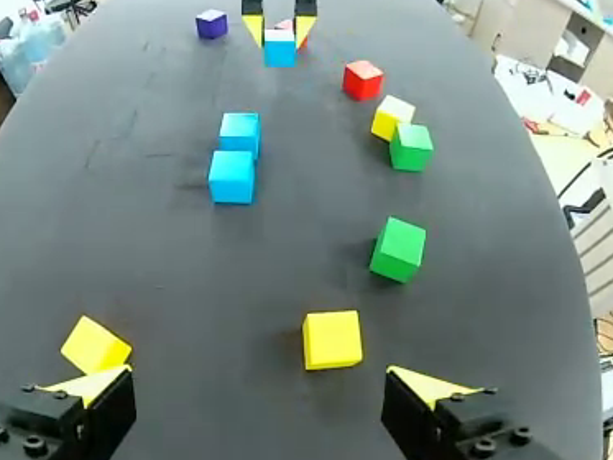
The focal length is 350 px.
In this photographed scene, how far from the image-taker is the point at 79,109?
0.323 meters

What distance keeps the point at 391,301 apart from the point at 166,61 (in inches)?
14.82

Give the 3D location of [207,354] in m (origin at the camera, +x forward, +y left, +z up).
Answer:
(0.208, 0.063, -0.081)

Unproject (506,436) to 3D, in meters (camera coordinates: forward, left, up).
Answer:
(0.060, -0.049, -0.046)

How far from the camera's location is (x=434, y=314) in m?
0.237

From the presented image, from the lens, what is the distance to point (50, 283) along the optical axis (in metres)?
0.216

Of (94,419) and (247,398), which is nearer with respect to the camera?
(94,419)

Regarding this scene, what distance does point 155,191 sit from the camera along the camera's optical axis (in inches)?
10.61

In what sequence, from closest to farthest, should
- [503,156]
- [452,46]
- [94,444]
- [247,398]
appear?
1. [94,444]
2. [247,398]
3. [503,156]
4. [452,46]

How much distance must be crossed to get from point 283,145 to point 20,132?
32.4cm

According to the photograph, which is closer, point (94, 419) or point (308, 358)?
point (94, 419)

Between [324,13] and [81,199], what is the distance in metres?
0.440

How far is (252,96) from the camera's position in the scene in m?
0.341

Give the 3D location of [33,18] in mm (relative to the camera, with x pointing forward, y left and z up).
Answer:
(1237, 1490, 1266)

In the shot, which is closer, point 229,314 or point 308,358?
point 308,358

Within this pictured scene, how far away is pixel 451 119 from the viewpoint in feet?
1.162

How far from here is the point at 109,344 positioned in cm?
17.7

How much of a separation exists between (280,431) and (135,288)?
14.1cm

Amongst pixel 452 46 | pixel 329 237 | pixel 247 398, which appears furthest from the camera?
pixel 452 46

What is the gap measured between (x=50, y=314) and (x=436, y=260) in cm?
30.3

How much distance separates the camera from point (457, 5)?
1.988 meters

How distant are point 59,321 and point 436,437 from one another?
0.253 m

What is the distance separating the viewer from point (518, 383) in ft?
0.698
